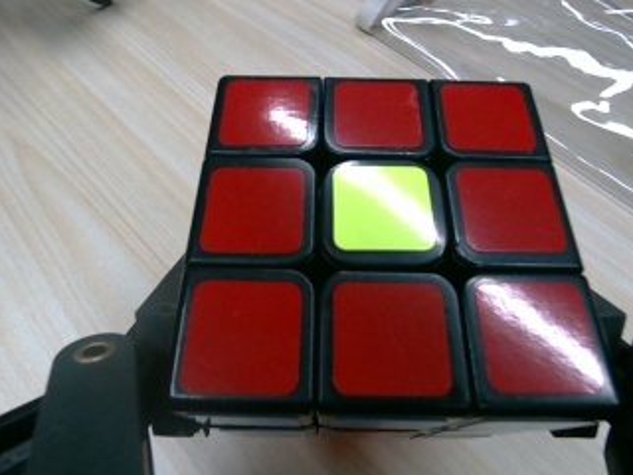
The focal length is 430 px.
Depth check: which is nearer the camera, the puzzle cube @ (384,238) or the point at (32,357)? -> the puzzle cube @ (384,238)
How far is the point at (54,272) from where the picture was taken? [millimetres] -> 157 mm
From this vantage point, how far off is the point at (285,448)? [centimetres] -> 12.9 cm
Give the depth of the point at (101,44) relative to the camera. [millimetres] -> 216 mm
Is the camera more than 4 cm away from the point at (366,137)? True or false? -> true
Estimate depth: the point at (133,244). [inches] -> 6.4 in
